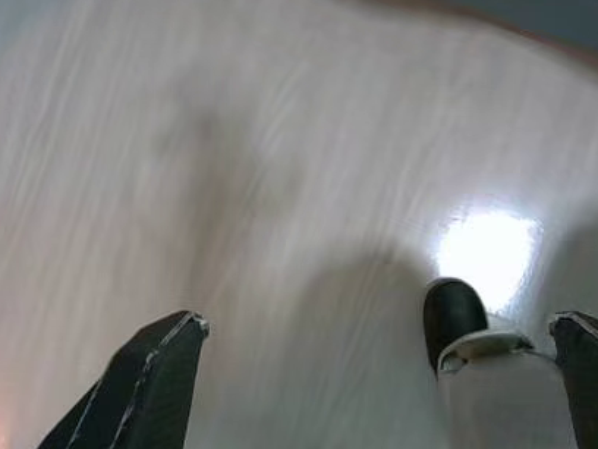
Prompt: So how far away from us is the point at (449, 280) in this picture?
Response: 61.4 cm

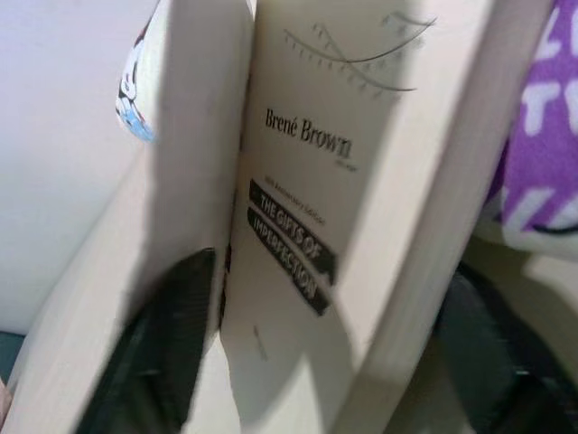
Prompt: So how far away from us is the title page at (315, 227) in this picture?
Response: 10.2 cm

